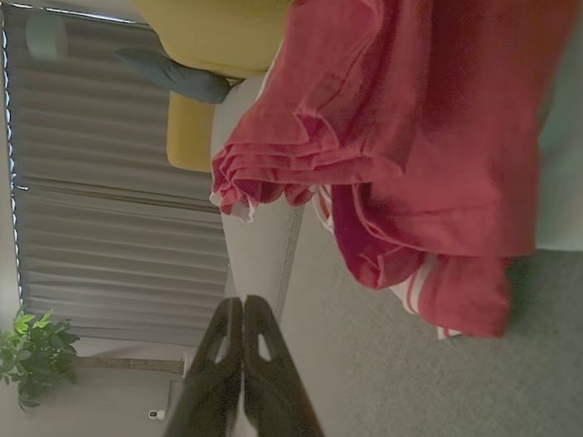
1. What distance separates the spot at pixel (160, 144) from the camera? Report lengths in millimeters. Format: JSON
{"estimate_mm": 3646}
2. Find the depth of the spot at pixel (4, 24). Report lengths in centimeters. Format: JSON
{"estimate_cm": 316}
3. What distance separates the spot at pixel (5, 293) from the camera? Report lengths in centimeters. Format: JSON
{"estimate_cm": 370}
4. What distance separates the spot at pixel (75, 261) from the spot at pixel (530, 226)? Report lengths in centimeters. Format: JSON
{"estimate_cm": 424}
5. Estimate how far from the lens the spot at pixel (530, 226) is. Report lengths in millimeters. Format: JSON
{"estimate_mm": 137}
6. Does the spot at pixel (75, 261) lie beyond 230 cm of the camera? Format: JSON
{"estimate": true}
